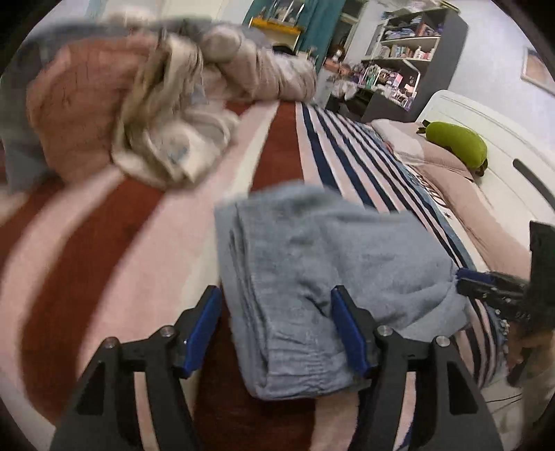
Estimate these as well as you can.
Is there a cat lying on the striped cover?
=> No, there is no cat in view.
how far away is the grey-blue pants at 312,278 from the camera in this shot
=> Estimated at 13.6 cm.
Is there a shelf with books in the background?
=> Yes, at the back
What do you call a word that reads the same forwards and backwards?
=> A palindrome
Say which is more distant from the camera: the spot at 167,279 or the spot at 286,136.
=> The spot at 286,136 is the farther one.
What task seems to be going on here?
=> Folding clothes on a bed
